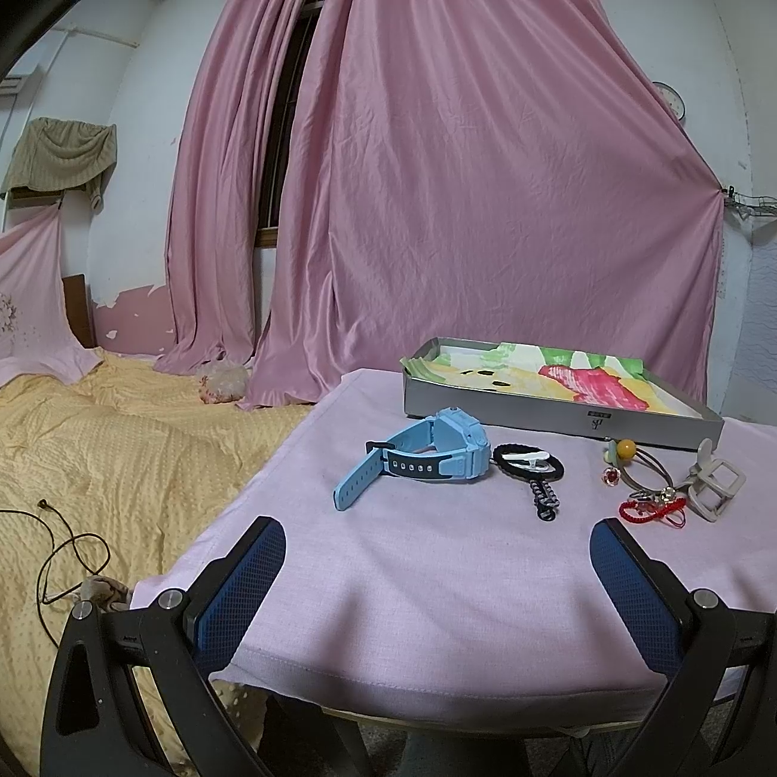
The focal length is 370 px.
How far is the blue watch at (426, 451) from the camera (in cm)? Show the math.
Physical size ≈ 8.7 cm
Endpoints: (355, 468), (487, 437)
Size in pixels = sqrt((487 - 355)^2 + (468 - 437)^2) = 136 px
Depth = focal length * physical size / size in pixels = 370 * 8.7 / 136 = 23.7 cm
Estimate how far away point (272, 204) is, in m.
1.154
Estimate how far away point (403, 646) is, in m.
0.129
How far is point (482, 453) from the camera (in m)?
0.239
